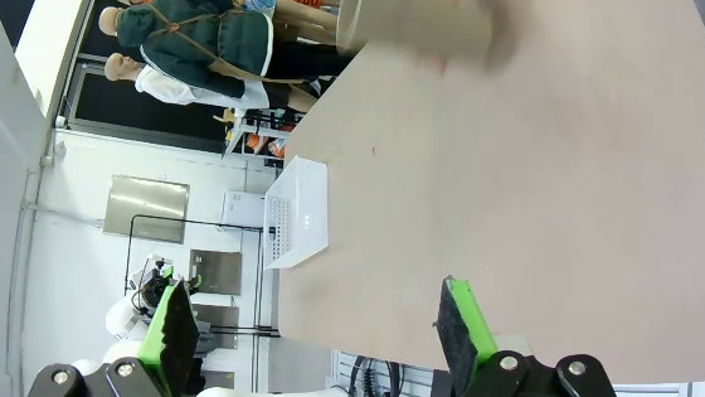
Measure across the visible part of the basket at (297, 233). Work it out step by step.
True size ≈ 23.7 cm
Edge pixels: (296, 158), (296, 264)
Apparent size = 264 − 158 = 106 px
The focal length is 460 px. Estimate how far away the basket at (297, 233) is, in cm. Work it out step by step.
Distance from the camera = focal length × true size / apparent size = 460 × 23.7 / 106 = 102.8 cm
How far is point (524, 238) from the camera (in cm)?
43.9
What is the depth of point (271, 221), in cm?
119.3
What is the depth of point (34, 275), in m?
3.500
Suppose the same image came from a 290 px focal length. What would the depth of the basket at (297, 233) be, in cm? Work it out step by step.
Distance from the camera = focal length × true size / apparent size = 290 × 23.7 / 106 = 64.8 cm
